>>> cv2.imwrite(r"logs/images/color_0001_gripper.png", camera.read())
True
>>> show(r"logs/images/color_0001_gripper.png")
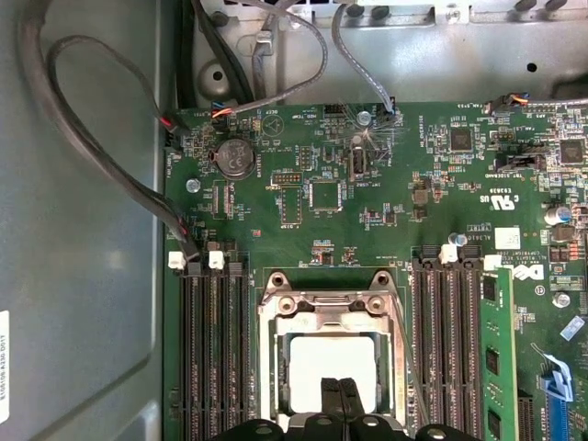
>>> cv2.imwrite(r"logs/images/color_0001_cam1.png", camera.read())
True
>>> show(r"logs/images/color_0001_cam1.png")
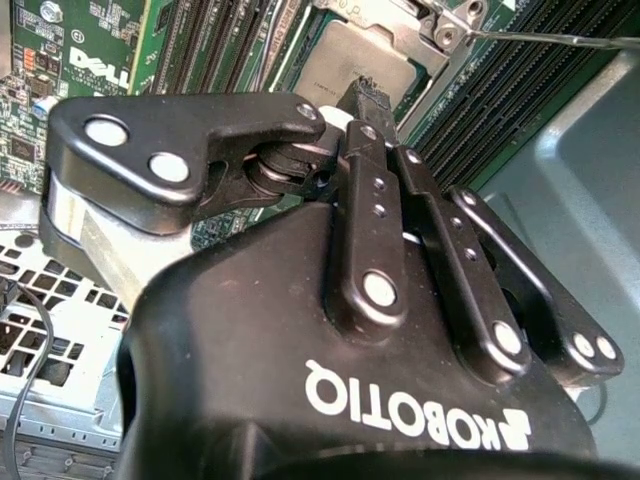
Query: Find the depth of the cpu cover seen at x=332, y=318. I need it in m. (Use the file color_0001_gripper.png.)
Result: 0.187 meters
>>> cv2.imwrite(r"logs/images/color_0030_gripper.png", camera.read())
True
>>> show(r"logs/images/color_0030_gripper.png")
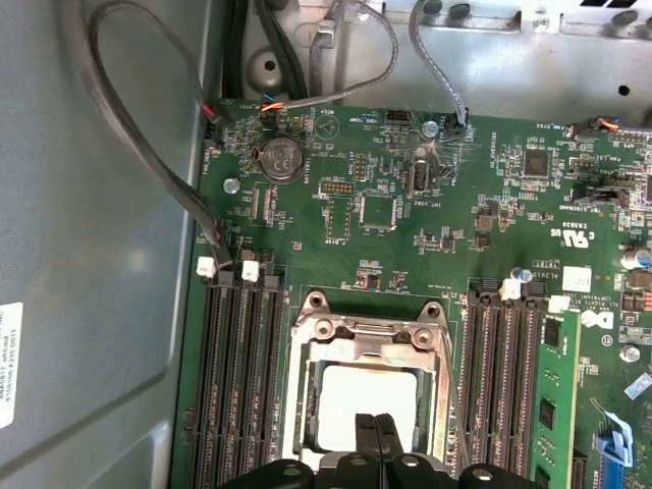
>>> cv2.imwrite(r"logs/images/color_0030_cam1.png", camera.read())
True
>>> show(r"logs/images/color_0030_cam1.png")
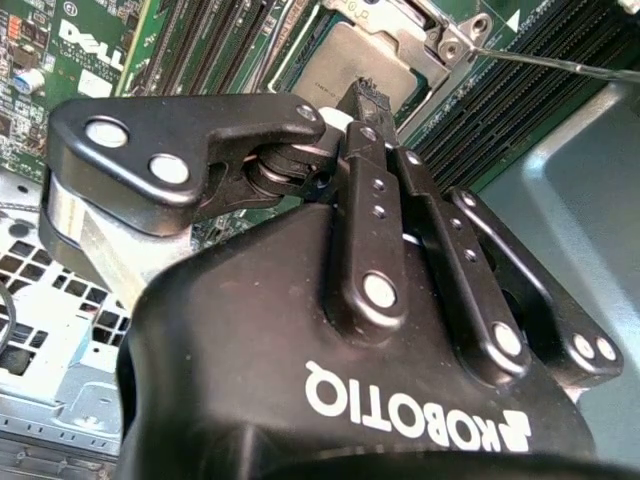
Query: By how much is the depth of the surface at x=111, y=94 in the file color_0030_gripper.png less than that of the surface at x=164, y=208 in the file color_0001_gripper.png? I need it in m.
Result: 0.040 meters
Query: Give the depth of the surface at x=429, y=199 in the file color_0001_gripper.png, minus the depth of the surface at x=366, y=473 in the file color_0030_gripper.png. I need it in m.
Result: 0.097 meters
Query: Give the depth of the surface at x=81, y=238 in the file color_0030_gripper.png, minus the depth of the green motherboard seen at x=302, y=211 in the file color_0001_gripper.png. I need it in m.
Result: -0.080 meters
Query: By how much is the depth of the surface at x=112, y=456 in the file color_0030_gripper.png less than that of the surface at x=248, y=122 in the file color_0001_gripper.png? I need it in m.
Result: 0.057 meters
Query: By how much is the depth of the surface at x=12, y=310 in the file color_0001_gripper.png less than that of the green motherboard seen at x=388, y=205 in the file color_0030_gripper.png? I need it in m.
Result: 0.094 meters
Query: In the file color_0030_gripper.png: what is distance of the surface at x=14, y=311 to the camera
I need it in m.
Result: 0.096 meters
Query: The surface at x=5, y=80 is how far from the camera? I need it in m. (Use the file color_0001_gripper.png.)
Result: 0.100 meters
